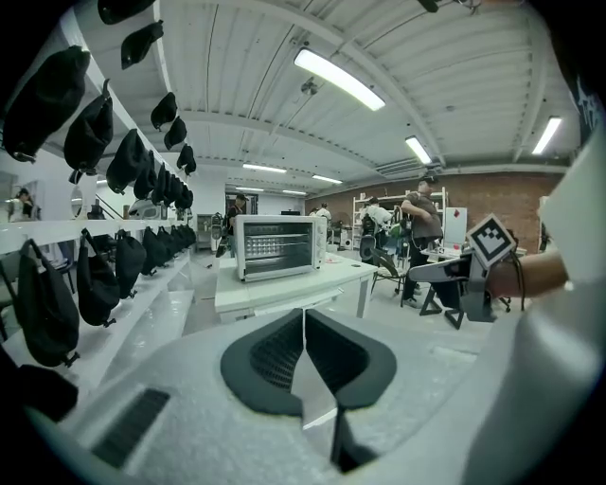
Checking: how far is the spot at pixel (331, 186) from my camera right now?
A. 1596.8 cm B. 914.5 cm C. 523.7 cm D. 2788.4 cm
C

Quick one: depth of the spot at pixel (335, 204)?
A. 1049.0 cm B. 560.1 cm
B

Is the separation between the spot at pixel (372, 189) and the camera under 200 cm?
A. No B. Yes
A

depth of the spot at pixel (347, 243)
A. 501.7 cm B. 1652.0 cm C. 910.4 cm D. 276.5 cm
A

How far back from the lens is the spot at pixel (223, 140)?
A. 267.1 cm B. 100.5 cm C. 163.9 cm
A

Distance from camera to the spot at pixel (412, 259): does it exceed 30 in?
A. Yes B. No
A

